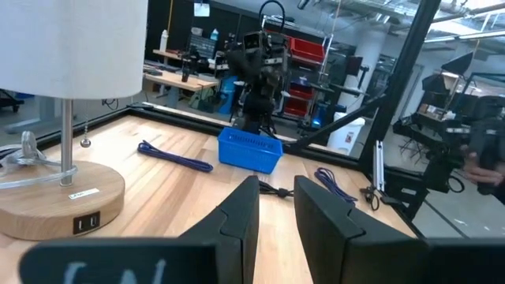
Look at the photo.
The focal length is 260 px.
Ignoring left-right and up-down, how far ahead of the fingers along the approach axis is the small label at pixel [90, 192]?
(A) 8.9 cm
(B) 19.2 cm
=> (B)
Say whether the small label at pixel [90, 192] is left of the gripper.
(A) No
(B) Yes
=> (B)
